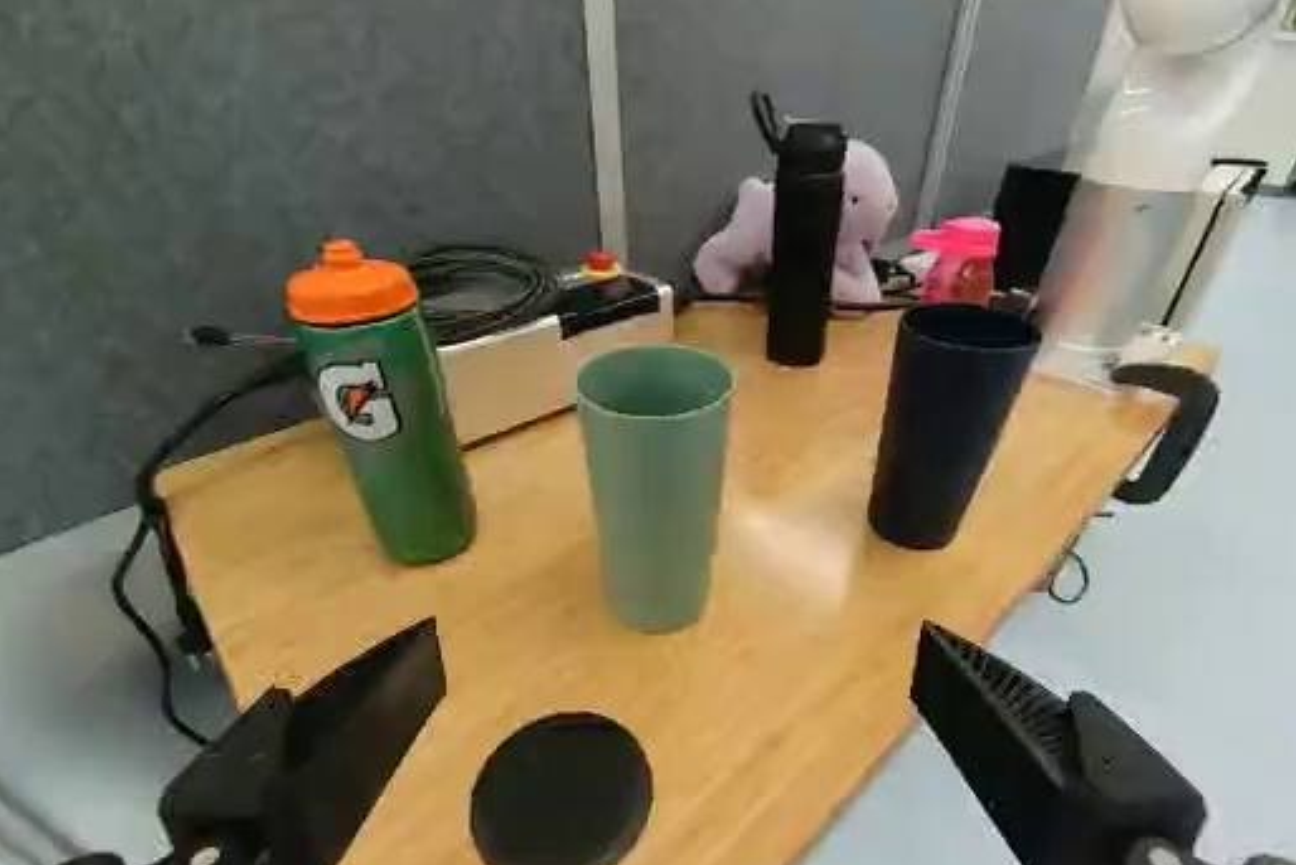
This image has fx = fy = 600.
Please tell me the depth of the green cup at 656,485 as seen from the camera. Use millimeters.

About 318 millimeters

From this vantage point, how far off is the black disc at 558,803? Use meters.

About 0.303 meters

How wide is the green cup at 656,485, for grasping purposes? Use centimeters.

About 7.3 centimeters

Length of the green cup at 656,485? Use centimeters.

About 18.1 centimeters

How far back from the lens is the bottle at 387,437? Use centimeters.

About 37.6 centimeters

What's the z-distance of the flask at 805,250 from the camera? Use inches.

About 25.5 inches

